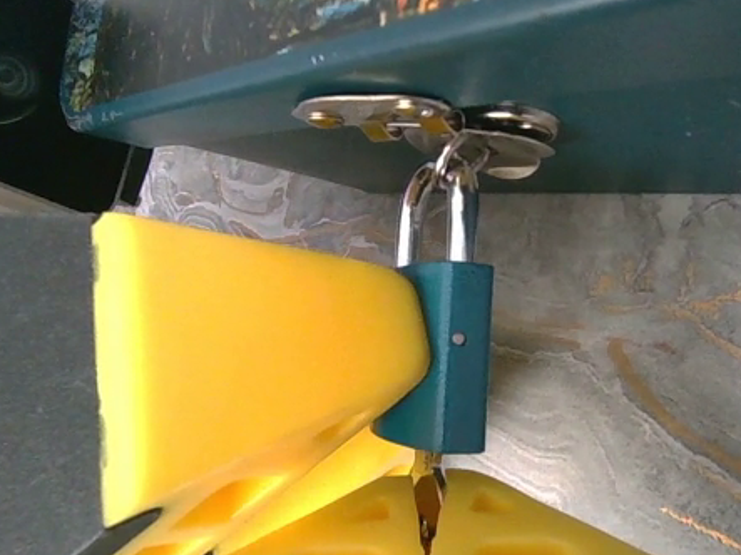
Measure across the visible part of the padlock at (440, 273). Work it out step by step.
True size: about 3.7 cm
Opposite edges: (428, 450), (449, 154)
Apparent size = sqrt((449 - 428)^2 + (450 - 154)^2) = 297 px
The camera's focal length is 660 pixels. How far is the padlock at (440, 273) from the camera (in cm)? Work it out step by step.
Depth = focal length * true size / apparent size = 660 * 3.7 / 297 = 8.2 cm
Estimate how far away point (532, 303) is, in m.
0.134
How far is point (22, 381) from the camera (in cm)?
6.4
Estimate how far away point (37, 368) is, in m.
0.064
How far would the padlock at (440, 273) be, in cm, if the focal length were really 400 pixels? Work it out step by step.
Depth = focal length * true size / apparent size = 400 * 3.7 / 297 = 5.0 cm
